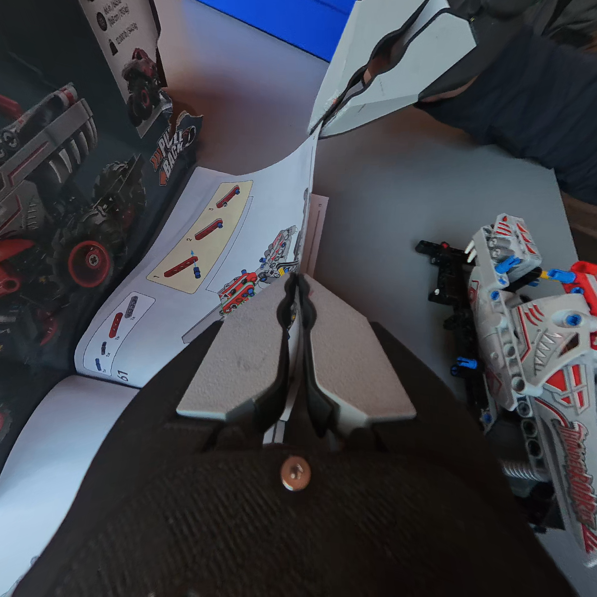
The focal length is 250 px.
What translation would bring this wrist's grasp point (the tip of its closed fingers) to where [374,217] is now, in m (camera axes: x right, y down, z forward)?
(0.072, -0.061, 0.084)

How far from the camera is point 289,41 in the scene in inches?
13.66

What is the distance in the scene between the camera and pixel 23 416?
0.399ft

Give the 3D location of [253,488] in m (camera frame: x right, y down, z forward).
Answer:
(-0.009, 0.036, 0.048)

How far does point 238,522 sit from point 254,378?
34 mm

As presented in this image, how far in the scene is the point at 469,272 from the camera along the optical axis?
21.6 centimetres

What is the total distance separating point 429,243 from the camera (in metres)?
0.211

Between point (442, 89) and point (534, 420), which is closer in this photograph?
point (534, 420)

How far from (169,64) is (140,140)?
0.231 meters

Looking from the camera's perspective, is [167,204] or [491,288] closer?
[491,288]

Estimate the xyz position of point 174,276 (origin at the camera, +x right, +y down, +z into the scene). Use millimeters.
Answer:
(-86, -15, 173)

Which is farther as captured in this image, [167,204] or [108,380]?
[167,204]

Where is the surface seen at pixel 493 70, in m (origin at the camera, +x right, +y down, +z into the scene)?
(0.187, -0.218, 0.240)

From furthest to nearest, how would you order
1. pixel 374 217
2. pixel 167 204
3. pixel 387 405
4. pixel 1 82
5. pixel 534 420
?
pixel 374 217
pixel 167 204
pixel 534 420
pixel 1 82
pixel 387 405

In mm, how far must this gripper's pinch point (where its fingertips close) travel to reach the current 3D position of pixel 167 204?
135

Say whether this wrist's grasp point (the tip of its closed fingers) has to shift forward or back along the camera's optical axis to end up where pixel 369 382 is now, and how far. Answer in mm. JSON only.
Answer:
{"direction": "back", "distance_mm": 80}

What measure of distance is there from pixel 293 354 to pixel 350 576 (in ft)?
0.413

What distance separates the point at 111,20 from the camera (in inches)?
4.78

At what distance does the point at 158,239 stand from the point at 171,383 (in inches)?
6.14

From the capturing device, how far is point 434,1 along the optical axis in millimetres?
141

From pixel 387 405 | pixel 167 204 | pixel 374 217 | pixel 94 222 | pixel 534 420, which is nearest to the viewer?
pixel 387 405

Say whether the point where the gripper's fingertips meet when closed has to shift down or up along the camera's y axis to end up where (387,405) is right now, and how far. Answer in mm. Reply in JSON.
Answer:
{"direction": "down", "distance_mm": 43}

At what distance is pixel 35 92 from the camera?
0.097 metres

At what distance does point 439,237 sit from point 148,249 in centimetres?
25.1

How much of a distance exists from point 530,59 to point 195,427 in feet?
1.302

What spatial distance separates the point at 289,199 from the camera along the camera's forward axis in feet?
0.569

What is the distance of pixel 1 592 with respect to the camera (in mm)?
109
